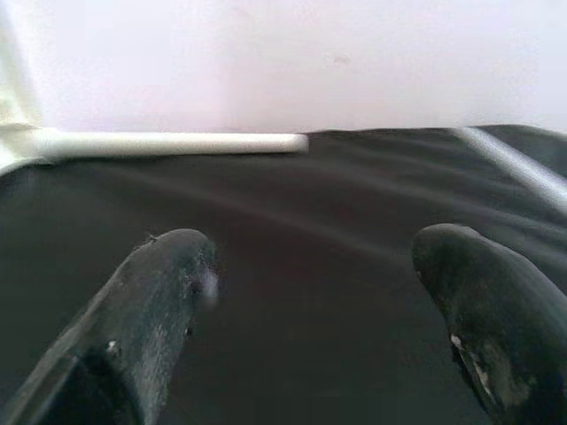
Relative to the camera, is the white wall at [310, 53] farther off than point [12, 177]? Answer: Yep
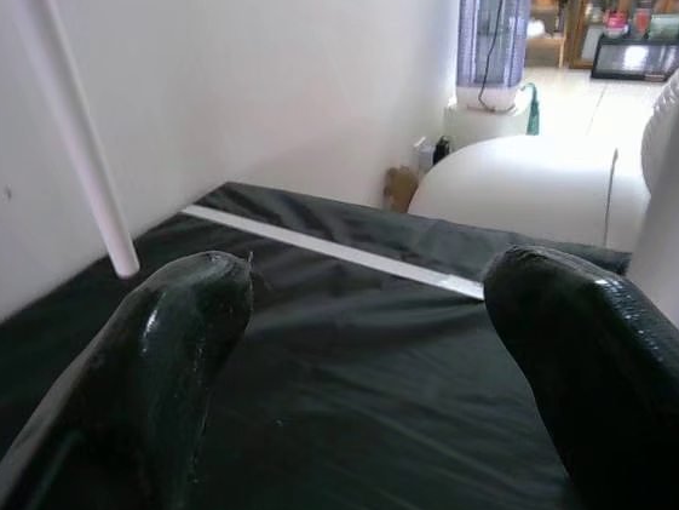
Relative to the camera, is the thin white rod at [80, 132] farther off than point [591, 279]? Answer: Yep
